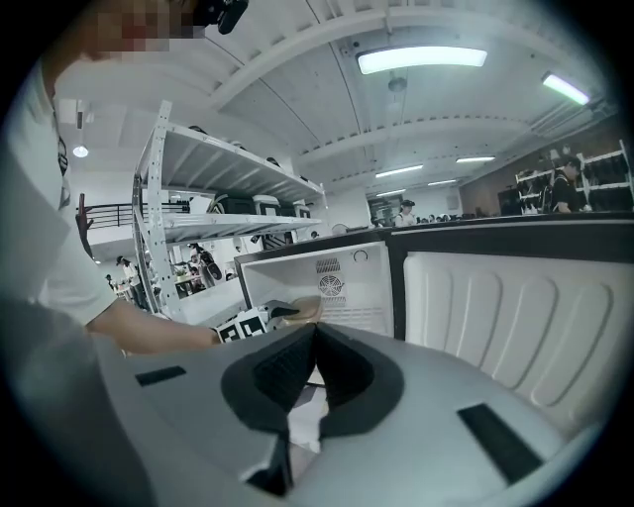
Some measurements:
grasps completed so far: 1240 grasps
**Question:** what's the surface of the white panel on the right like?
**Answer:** it has a row of raised, rounded ridges running across it.

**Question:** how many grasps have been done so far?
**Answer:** 1240 grasps have been completed so far.

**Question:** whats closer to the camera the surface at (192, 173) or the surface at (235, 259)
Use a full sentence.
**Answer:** Between the surface at (192, 173) and the surface at (235, 259), the one more in the foreground is the surface at (235, 259).

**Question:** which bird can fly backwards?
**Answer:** the hummingbird

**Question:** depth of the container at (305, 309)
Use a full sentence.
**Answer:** The camera is separated from the container at (305, 309) by 47.6 centimetres.

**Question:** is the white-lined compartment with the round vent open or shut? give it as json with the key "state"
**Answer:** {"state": "open"}

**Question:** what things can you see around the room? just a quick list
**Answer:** metal shelves, ceiling lights, people, a white-lined compartment, gripper jaws

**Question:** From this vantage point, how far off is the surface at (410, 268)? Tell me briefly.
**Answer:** The depth at the surface at (410, 268) is 19.7 centimetres.

